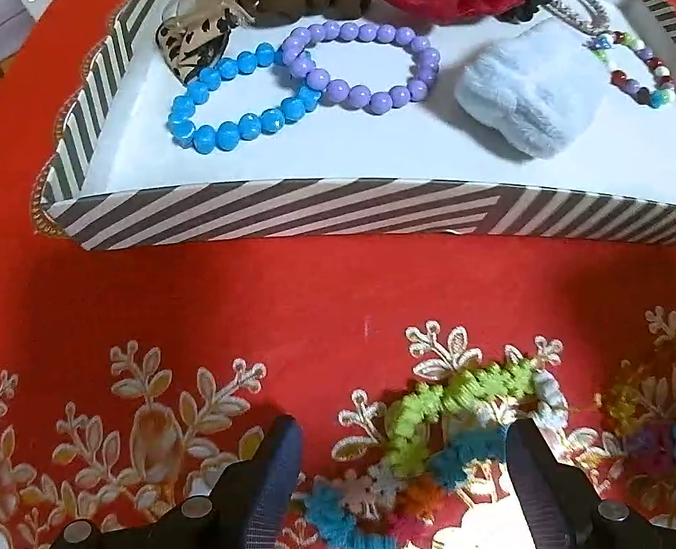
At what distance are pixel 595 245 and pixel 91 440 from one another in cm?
20.5

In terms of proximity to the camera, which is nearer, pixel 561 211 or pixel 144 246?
pixel 561 211

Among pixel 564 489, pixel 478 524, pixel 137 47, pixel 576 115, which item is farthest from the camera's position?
pixel 137 47

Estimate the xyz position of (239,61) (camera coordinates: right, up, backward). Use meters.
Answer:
(-0.047, 0.096, -0.173)

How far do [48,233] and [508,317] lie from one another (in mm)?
186

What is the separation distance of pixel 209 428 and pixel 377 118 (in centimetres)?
13.3

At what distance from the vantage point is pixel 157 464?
0.394 feet

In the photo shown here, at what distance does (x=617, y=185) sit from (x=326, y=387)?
6.13 inches

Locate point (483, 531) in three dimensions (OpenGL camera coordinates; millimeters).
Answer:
(45, -82, -113)

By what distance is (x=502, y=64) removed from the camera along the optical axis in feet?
0.447

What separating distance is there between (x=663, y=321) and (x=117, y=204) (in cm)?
20.8

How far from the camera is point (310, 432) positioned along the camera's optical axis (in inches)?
4.93

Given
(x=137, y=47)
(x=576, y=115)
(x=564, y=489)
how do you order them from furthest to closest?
(x=137, y=47) > (x=576, y=115) > (x=564, y=489)

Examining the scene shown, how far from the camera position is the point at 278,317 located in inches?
5.47

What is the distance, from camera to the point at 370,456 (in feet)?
0.401

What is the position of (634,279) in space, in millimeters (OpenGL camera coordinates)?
(122, 1, -148)

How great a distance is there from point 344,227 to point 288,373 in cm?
5.1

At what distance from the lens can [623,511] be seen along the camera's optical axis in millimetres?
61

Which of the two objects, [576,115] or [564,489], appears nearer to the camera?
[564,489]

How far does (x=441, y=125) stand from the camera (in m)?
0.169

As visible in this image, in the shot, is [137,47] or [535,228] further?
[137,47]

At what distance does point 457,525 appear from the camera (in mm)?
114

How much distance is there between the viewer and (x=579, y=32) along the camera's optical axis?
0.211 m
